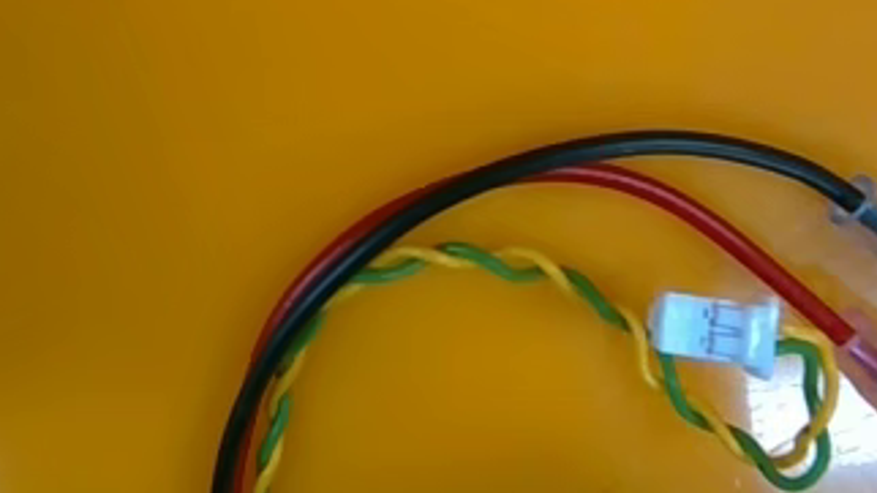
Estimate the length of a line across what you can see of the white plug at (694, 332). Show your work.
Physical size ≈ 1.2 cm
Edges: (648, 329), (778, 340)
Apparent size = √((778 − 648)² + (340 − 329)²) = 130 px
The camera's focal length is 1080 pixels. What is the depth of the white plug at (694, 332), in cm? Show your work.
Depth = focal length × physical size / apparent size = 1080 × 1.2 / 130 = 10.0 cm
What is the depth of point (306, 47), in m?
0.084
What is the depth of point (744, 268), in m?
0.092
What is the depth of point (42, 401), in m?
0.093
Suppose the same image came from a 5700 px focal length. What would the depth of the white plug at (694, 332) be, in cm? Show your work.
Depth = focal length × physical size / apparent size = 5700 × 1.2 / 130 = 52.6 cm
